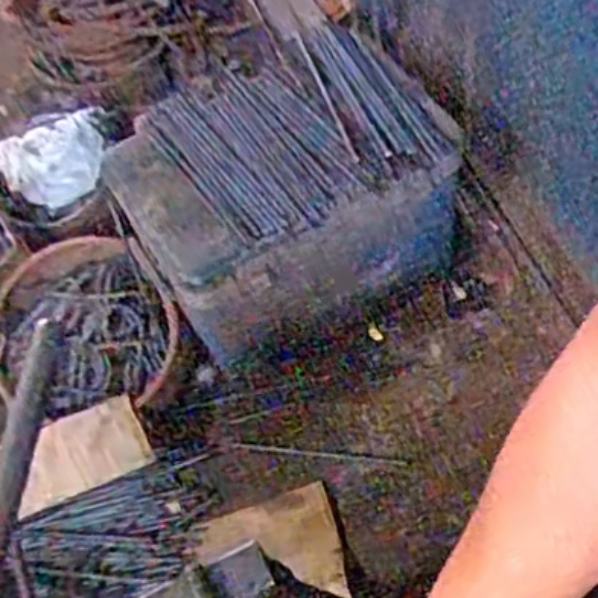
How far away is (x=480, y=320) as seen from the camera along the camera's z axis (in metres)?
1.53

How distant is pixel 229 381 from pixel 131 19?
97.5 cm

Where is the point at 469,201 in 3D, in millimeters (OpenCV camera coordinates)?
(285, -162, 1423)

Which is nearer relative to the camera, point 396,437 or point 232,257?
point 232,257

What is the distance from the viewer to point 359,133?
136.0 cm

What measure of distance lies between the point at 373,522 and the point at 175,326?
1.548 feet

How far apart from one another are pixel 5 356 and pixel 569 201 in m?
0.99

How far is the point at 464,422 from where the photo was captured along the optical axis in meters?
1.52

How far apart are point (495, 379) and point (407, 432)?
0.669ft

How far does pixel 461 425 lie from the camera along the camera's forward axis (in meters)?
1.51

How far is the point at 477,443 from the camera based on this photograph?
4.951 ft

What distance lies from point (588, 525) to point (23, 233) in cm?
139.6

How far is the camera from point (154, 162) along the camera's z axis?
137.8cm

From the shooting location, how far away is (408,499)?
4.824 feet

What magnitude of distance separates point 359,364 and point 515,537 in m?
1.11

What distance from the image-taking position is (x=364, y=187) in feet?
4.30

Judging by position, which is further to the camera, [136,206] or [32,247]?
[32,247]

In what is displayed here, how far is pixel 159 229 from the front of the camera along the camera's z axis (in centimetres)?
130.1

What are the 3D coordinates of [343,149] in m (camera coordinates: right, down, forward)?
(0.072, -0.230, 1.358)

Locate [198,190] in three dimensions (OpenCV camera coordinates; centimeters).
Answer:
(-14.9, -16.3, 136.4)
